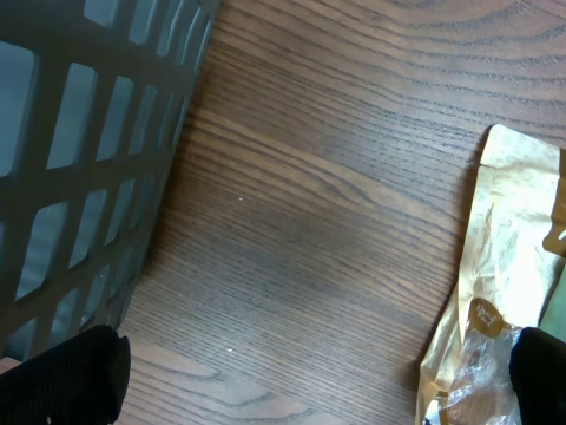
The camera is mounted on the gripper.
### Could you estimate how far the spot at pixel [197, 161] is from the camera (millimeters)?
244 millimeters

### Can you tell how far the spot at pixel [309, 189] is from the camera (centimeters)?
23.9 centimeters

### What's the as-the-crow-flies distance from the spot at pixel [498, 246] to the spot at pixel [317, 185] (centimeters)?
11.0 centimeters

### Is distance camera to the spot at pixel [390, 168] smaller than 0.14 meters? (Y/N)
N

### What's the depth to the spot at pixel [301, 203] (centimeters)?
24.1 centimeters

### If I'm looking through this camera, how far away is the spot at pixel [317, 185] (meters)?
0.238 meters

